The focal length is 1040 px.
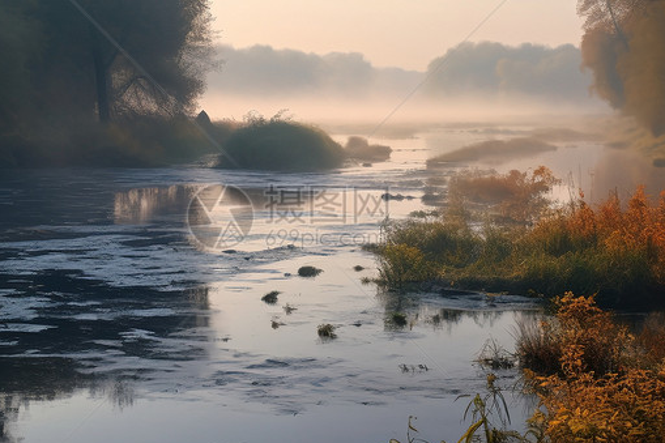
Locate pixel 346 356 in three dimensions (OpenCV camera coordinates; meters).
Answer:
(0.17, 1.64, 12.75)

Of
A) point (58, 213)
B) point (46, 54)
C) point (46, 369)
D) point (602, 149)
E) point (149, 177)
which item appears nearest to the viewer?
point (46, 369)

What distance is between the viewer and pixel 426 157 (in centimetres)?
7019

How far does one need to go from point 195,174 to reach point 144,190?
34.6 ft

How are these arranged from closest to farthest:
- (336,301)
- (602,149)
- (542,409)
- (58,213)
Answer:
1. (542,409)
2. (336,301)
3. (58,213)
4. (602,149)

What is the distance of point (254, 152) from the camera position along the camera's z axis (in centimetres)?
5898

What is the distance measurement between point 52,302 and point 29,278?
8.60 feet

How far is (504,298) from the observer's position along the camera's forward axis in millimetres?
16965

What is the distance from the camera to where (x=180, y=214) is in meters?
32.0

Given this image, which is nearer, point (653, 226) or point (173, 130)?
point (653, 226)

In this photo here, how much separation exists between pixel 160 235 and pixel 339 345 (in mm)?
13592

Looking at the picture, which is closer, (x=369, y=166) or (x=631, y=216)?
(x=631, y=216)

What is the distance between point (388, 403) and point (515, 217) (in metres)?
18.6

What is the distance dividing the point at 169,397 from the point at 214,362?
172cm

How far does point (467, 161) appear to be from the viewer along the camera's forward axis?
2452 inches

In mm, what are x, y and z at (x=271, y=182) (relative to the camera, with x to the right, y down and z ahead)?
(-2803, -1787, 47418)

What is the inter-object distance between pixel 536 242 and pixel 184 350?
8.54m

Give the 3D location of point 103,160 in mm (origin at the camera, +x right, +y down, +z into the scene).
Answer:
(-13159, -3534, 59455)

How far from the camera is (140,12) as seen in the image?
61775mm

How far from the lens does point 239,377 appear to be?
11.6m

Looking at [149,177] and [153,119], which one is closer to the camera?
[149,177]

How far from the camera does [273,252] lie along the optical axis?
23078 millimetres

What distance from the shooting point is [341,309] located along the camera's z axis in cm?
1599
